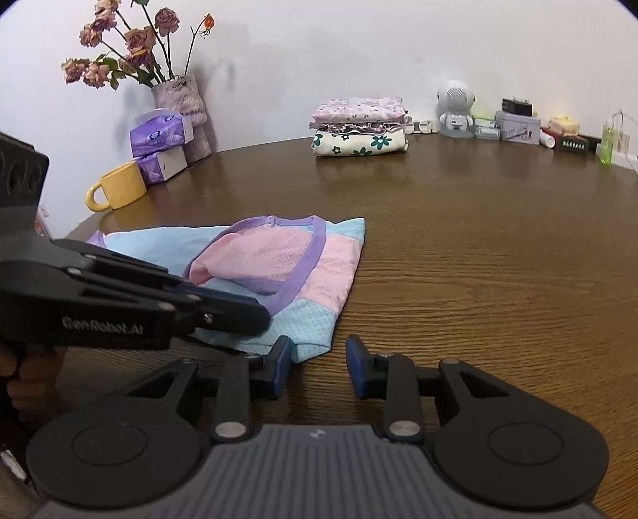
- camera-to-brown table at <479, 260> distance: 22.2 centimetres
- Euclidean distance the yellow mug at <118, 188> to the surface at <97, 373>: 48.0 centimetres
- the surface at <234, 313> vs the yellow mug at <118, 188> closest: the surface at <234, 313>
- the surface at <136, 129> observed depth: 53.7 centimetres
